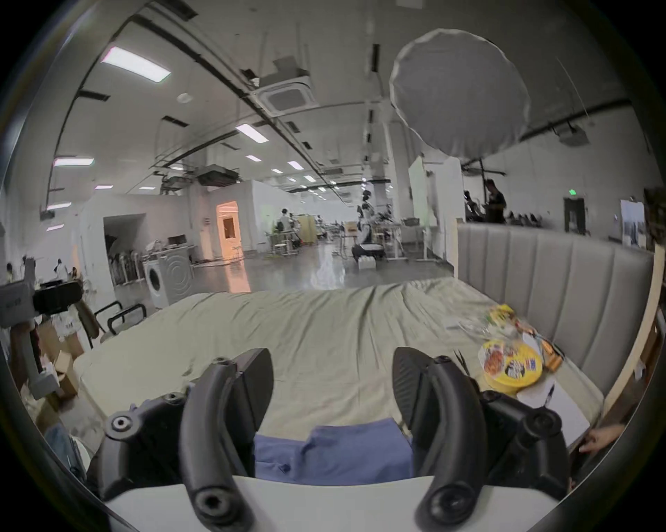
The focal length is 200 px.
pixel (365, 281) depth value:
296.9 cm.
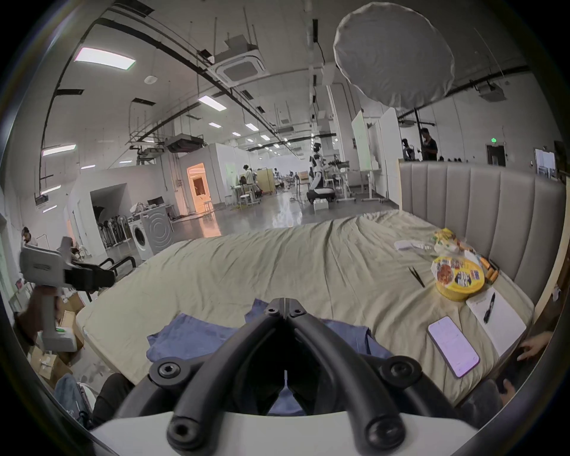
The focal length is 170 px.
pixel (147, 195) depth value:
572.9 cm.
